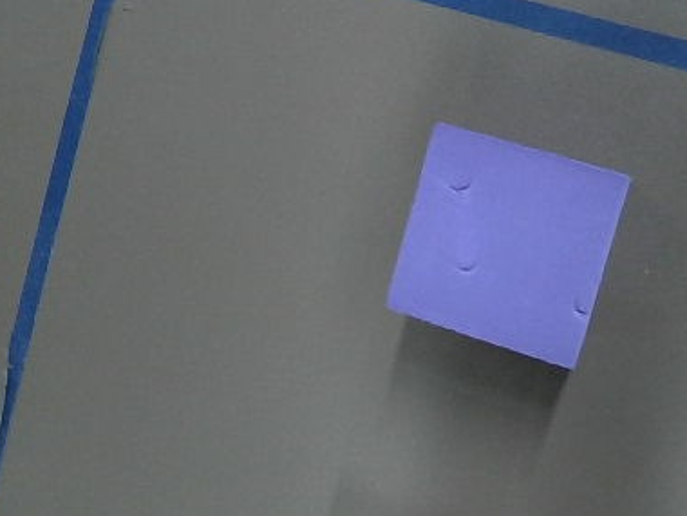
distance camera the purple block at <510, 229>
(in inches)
9.8
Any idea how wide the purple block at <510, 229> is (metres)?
0.060
